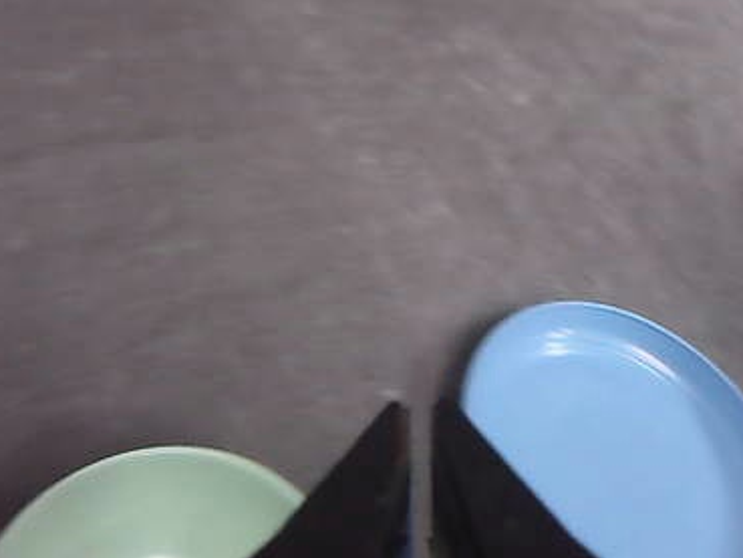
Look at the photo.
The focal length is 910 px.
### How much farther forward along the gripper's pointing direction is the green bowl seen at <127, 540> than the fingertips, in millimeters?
About 200 millimeters.

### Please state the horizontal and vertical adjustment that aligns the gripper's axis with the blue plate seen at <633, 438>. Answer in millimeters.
121 millimeters to the right and 239 millimeters down.

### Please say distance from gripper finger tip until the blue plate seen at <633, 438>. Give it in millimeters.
About 438 millimeters.

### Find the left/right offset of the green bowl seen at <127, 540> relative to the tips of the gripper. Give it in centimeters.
12.2 centimeters to the left.

